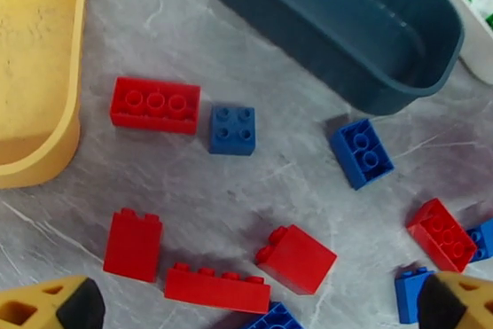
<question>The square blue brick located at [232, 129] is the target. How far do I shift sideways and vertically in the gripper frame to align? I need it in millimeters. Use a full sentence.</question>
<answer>The alignment correction needed for the square blue brick located at [232, 129] in gripper coordinates is 22 millimeters to the left and 47 millimeters down.</answer>
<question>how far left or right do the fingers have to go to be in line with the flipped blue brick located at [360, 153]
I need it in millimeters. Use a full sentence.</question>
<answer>Lining my fingers up with the flipped blue brick located at [360, 153] takes a sideways move of 76 millimeters to the right.</answer>
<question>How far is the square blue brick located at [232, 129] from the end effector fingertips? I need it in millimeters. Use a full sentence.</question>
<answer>The straight-line distance between the gripper tips and the square blue brick located at [232, 129] is 183 millimeters.</answer>
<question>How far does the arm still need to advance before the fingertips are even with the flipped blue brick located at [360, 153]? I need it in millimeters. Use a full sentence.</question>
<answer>The fingertips would draw level with the flipped blue brick located at [360, 153] after a forward move of 183 millimeters.</answer>
